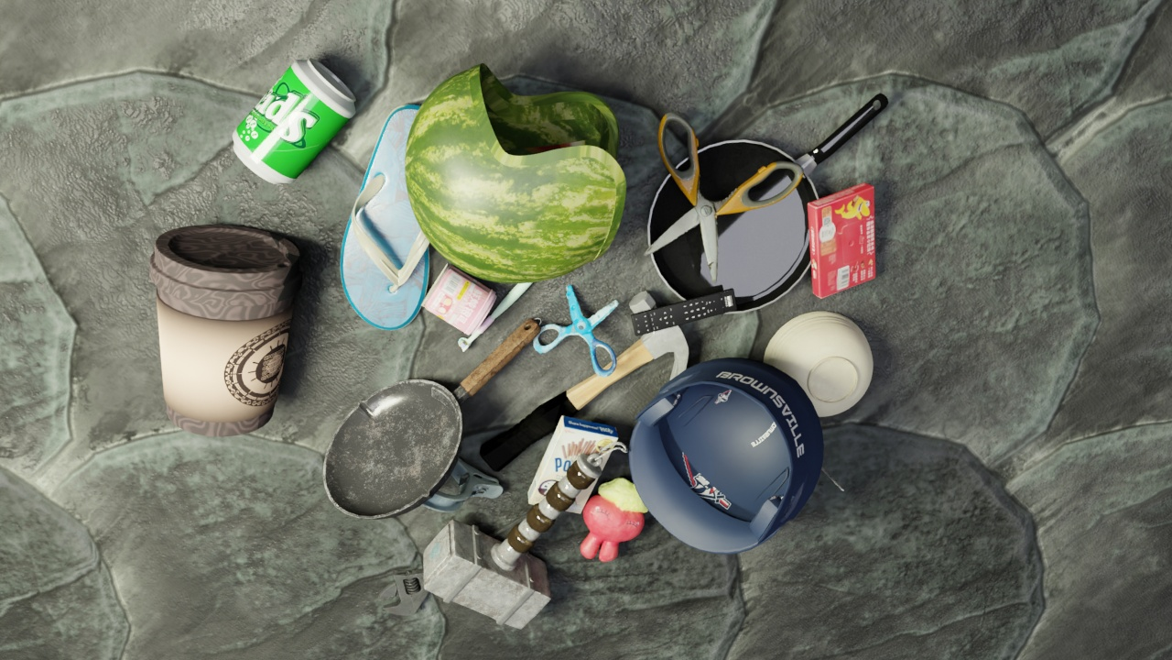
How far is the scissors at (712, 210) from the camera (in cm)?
105.7
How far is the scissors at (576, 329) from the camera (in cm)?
111.6
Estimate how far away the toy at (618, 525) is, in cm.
121.3
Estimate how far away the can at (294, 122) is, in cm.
100.5
